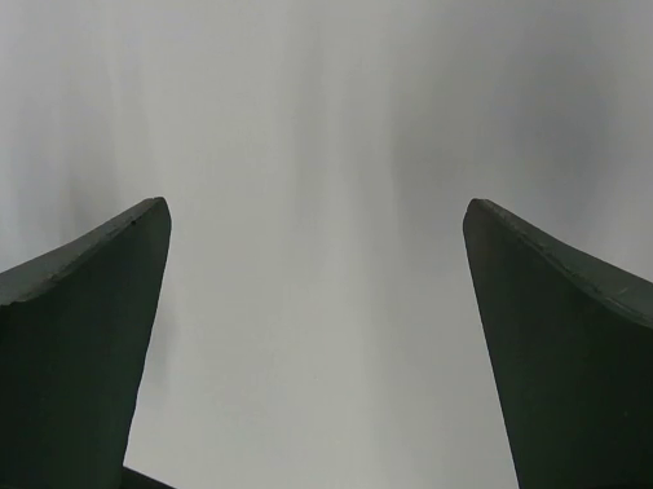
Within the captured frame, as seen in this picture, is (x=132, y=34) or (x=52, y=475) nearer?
(x=52, y=475)

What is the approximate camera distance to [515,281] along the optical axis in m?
0.11

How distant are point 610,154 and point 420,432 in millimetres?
153

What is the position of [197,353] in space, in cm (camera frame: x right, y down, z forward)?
(-8.3, 7.0, 32.6)

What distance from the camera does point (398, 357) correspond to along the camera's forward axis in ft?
0.84

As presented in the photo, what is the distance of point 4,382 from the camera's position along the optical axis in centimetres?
7.2

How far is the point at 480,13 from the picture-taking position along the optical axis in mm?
228

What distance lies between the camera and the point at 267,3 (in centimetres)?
28.7

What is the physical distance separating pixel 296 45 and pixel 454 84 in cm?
9.5

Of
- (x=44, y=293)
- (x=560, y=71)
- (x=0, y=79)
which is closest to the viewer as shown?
(x=44, y=293)

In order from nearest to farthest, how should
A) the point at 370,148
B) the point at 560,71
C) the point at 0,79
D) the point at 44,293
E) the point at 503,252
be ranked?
the point at 44,293, the point at 503,252, the point at 560,71, the point at 370,148, the point at 0,79

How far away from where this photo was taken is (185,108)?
12.72 inches

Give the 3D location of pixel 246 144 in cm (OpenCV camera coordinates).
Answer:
(-4.8, -6.0, 29.9)

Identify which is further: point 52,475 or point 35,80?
point 35,80

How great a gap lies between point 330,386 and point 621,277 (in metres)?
0.20

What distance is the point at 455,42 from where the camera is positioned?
0.23m

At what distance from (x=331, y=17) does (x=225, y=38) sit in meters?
0.07

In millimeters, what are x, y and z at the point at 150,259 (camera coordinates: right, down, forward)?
(-44, 4, 125)

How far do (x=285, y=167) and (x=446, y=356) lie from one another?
0.435 ft

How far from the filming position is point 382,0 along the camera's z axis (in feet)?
0.82

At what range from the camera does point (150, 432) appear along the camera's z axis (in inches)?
13.81

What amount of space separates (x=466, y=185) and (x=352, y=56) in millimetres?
92
